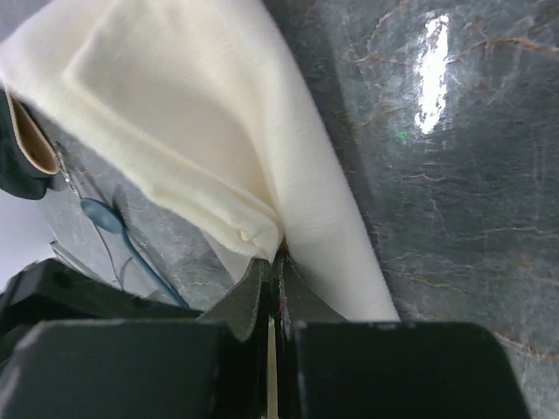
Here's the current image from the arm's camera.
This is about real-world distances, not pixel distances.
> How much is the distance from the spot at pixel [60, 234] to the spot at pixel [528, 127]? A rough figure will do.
61 centimetres
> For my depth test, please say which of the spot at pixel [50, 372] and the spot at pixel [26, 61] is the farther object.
the spot at pixel [26, 61]
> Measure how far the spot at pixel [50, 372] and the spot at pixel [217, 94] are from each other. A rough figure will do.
11 centimetres
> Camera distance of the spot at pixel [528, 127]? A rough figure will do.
8 centimetres
